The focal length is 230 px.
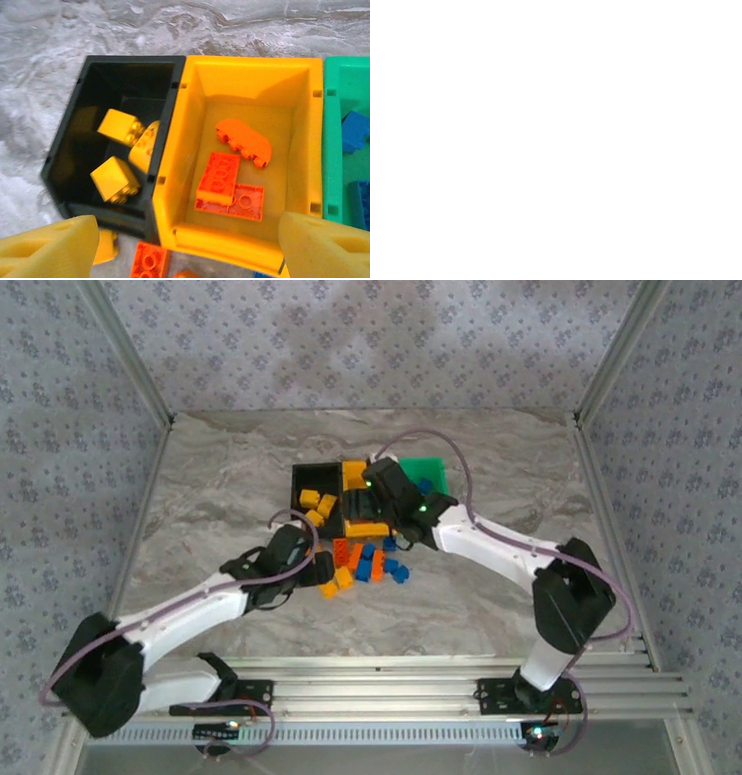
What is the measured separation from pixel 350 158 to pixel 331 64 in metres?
0.101

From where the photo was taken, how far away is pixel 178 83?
0.698 feet

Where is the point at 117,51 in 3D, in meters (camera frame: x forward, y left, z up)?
(0.356, 0.108, 0.139)

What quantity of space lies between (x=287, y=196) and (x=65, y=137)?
231mm

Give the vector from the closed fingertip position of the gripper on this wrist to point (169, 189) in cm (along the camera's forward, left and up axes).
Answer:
(9.3, 1.5, -0.6)

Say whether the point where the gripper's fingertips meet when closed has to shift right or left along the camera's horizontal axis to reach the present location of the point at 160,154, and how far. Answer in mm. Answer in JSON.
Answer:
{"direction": "left", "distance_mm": 23}

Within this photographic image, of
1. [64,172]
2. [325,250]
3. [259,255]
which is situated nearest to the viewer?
[325,250]

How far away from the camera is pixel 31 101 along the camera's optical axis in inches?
14.44

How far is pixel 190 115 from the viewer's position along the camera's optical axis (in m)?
0.216

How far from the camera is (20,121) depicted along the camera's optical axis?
1.174ft

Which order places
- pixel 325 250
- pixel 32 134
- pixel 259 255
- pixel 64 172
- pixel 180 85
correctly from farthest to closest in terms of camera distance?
pixel 32 134 > pixel 64 172 > pixel 180 85 > pixel 259 255 > pixel 325 250

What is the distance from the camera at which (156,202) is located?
18.1cm

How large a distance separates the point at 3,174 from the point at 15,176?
0.025m

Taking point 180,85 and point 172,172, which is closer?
point 172,172

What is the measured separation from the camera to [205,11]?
33.9 cm

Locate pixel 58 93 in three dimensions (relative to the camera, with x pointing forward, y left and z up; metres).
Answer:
(0.357, 0.204, 0.073)

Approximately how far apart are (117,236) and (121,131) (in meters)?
0.121

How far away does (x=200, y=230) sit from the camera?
7.81 inches

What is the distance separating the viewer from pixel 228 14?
0.327 metres

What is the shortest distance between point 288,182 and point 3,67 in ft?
1.678

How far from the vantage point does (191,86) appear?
210 mm

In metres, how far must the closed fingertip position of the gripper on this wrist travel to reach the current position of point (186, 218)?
0.155

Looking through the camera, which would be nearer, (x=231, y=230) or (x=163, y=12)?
(x=231, y=230)

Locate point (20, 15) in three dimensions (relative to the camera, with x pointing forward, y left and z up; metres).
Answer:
(0.458, 0.339, 0.253)

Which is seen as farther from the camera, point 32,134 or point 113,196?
point 32,134

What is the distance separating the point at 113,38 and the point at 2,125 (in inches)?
9.01

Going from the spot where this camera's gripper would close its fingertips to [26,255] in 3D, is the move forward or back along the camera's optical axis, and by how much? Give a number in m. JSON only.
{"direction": "back", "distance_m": 0.022}
